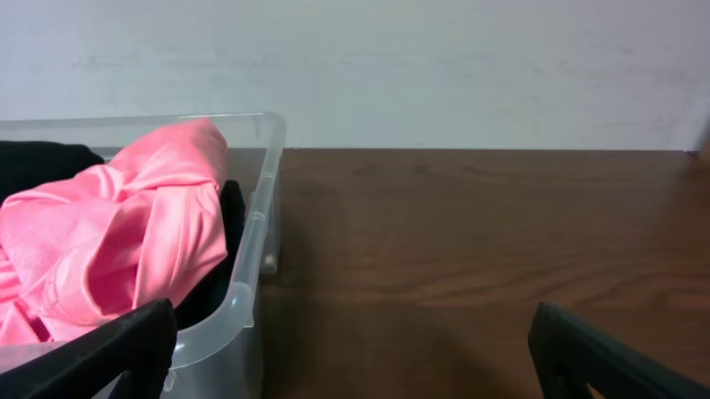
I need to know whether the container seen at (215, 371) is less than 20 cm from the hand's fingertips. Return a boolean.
True

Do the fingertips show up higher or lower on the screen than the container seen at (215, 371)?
Higher

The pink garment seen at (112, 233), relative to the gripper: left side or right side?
left

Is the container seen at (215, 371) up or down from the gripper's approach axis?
Down

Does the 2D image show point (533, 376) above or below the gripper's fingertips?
Below

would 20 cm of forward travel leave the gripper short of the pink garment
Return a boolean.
False

